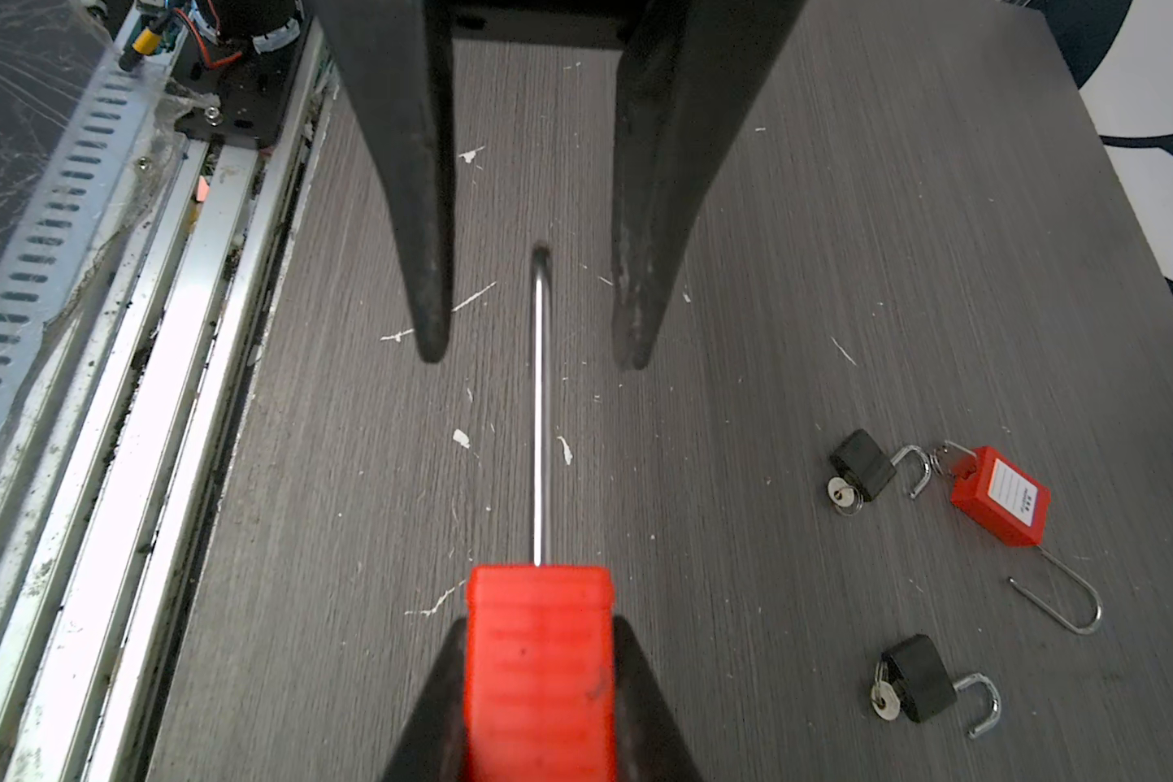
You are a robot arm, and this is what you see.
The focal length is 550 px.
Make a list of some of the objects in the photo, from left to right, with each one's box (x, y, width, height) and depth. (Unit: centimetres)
1. black padlock: [831, 428, 64, 75], 33.9 cm
2. small key: [870, 662, 31, 59], 29.2 cm
3. black padlock: [881, 634, 77, 89], 29.5 cm

